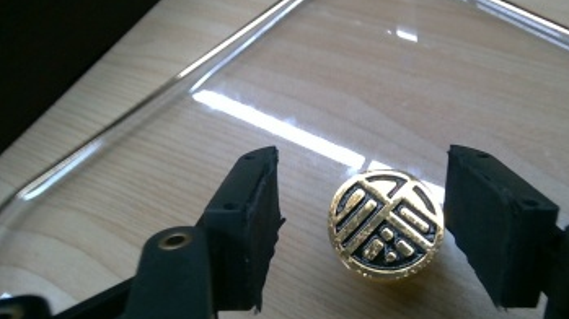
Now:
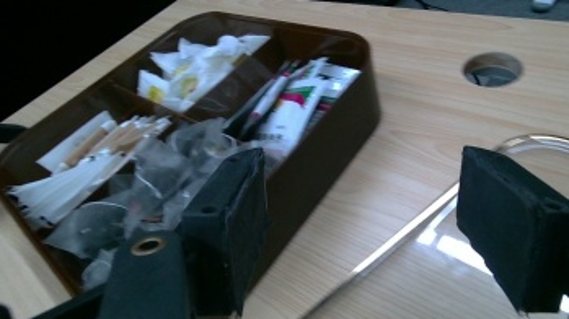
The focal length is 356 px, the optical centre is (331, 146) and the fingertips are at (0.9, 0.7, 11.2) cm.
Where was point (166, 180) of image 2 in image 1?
out of view
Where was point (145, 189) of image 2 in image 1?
out of view
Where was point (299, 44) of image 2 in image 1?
out of view
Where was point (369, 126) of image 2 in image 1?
out of view
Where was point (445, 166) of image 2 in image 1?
[259, 5]
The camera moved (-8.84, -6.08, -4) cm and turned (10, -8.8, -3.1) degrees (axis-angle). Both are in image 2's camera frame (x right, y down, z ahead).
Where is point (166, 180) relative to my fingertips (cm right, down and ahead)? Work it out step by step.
Same point in image 1: out of view, so can't triangulate
Depth by eye ≈ 24.3 cm
Right of the camera ≈ -11.4 cm
Down from the camera ≈ 2.4 cm
Offset = (right, down, depth) - fingertips = (-11.4, 2.4, 24.3) - (0.9, 0.7, 11.2) = (-12.3, 1.7, 13.1) cm
Would closing now pinch that exact spot? no
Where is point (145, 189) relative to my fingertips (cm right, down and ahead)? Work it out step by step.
Same point in image 1: out of view, so can't triangulate
Depth by eye ≈ 24.1 cm
Right of the camera = (x - centre x) × depth / focal length = (145 - 331) × 24.1 / 356 = -12.6 cm
Down from the camera = (y - centre y) × depth / focal length = (189 - 146) × 24.1 / 356 = 2.9 cm
Offset = (right, down, depth) - fingertips = (-12.6, 2.9, 24.1) - (0.9, 0.7, 11.2) = (-13.5, 2.2, 12.9) cm
Would closing now pinch that exact spot? no
